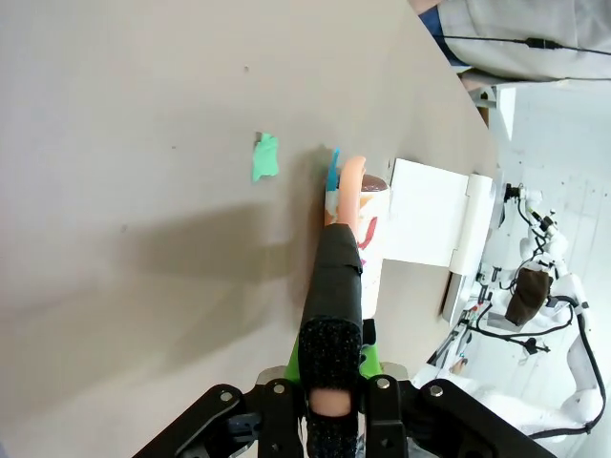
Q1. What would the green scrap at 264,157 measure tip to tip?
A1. 1.0 inches

